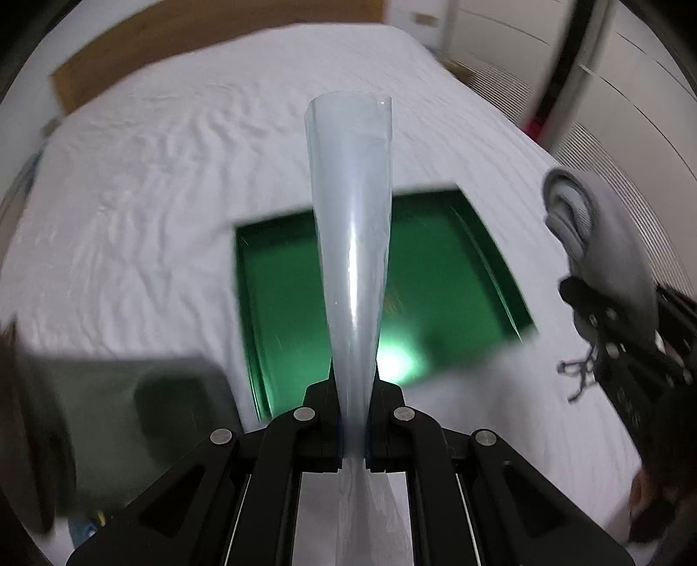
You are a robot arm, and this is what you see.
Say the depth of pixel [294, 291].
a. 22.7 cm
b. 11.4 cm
a

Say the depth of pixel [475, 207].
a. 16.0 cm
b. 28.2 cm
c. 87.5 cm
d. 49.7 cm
b

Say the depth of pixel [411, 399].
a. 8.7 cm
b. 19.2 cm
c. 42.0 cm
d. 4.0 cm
b

